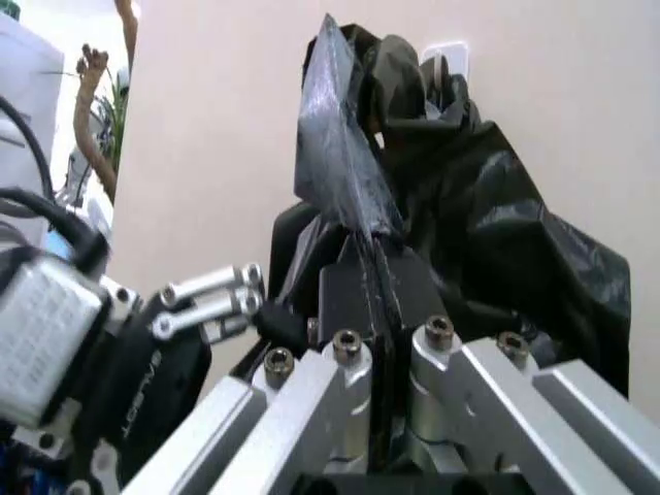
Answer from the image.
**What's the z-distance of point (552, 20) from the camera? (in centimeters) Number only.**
32.2

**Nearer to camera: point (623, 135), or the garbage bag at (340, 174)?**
garbage bag at (340, 174)

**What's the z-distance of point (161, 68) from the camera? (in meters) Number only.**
0.568

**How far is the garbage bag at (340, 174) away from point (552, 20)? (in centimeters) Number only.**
32.5

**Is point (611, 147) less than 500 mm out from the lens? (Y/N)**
Y

